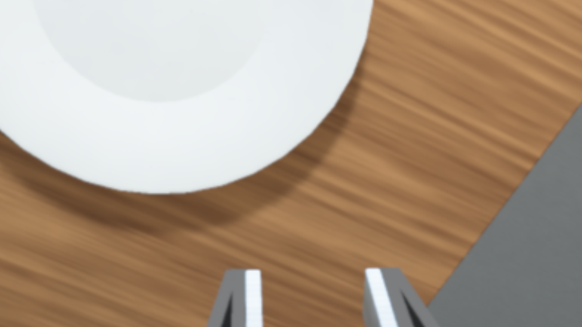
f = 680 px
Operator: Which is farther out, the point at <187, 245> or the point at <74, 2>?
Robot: The point at <187, 245>.
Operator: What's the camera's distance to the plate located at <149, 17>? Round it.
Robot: 34 cm.
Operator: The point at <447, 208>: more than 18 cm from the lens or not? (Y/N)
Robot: Y.
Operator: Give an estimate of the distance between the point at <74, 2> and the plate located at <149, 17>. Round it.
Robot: 4 cm.
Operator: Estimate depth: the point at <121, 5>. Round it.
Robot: 33 cm.
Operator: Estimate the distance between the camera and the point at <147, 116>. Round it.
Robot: 36 cm.
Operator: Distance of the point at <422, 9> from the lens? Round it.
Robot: 34 cm.
